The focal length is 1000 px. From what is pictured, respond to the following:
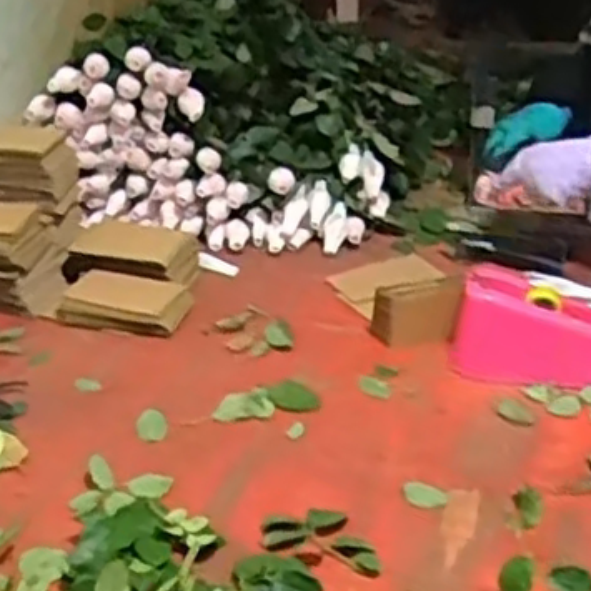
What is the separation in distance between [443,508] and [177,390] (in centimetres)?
33.0

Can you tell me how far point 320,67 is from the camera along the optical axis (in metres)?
1.698

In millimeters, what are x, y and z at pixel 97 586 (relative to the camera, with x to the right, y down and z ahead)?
(-163, 239, 829)

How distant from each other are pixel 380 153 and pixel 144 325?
51.2 cm

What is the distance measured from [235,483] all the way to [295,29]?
3.254ft

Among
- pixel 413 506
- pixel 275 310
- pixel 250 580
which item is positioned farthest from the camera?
pixel 275 310

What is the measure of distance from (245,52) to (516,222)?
0.539 m

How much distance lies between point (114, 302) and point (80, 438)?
0.245 m

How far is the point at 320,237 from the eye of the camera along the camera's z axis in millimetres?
1443

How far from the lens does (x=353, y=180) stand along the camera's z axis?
1470 mm

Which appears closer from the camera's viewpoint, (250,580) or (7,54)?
(250,580)

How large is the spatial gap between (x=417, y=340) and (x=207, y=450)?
0.991 feet

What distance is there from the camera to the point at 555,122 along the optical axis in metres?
1.549

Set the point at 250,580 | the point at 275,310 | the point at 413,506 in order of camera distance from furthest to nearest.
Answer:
the point at 275,310
the point at 413,506
the point at 250,580

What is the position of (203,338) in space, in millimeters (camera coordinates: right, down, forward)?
(-113, 53, 1231)

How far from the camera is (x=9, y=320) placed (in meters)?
1.282

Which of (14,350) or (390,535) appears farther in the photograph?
(14,350)

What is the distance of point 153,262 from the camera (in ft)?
4.279

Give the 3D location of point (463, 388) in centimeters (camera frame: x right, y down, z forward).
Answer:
(18.7, 10.3, 114.1)

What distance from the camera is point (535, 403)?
111.7 cm

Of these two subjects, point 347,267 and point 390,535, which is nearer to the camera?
point 390,535

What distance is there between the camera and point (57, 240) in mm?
1308

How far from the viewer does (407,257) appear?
1406 millimetres
